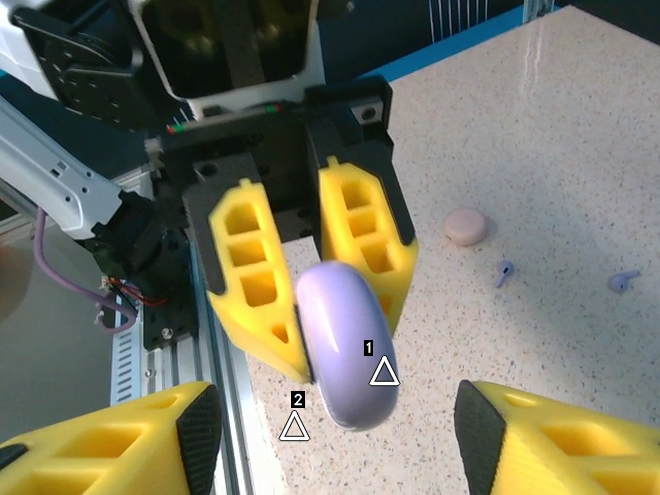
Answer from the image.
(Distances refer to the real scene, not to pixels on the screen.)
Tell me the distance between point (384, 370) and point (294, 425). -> Looks like 33.8 centimeters.
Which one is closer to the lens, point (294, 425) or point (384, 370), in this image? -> Point (384, 370) is in front.
